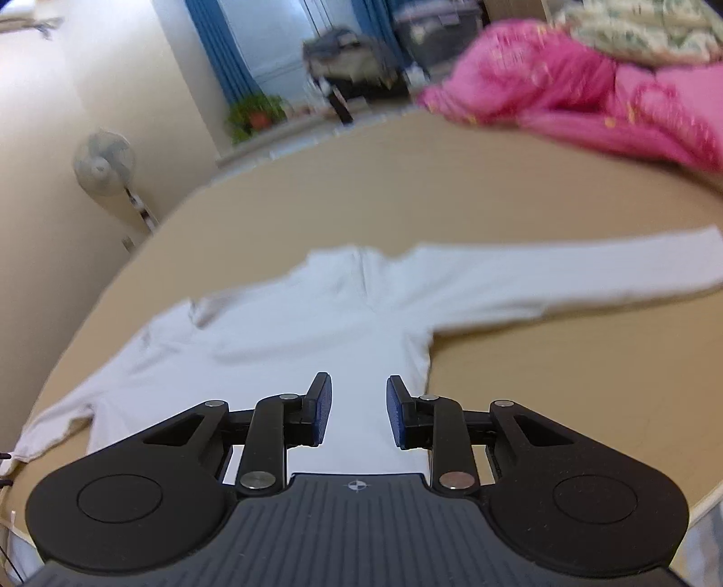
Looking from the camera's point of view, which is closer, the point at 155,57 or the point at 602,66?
the point at 602,66

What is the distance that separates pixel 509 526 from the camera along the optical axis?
44 millimetres

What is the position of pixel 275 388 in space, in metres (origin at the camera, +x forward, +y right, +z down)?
(0.325, -0.087, 0.085)

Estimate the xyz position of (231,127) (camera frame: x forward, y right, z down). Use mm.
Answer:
(2026, -916, -1225)

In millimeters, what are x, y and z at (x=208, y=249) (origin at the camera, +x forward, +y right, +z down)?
(722, -353, -122)

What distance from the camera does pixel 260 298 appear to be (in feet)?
1.469

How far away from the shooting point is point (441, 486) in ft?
0.185

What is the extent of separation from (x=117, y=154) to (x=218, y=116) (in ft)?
2.480

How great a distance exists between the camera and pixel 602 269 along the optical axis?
30.7 centimetres

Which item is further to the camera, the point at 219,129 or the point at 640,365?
the point at 219,129

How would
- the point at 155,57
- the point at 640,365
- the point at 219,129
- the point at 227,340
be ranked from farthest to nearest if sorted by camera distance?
the point at 219,129 > the point at 155,57 > the point at 227,340 > the point at 640,365

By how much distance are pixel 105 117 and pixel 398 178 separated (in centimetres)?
218.5

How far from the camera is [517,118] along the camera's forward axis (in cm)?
72.9

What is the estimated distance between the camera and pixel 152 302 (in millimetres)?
619

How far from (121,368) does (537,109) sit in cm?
102.6

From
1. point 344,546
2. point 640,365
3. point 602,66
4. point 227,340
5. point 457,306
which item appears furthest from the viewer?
point 602,66

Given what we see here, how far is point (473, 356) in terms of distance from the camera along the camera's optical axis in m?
0.295

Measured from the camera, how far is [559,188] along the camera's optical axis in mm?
477

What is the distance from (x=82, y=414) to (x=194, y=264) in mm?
412

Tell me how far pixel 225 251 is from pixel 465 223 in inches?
19.11

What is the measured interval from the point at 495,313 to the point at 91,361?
2.381ft

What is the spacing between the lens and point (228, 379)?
13.90 inches

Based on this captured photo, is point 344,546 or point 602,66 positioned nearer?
point 344,546
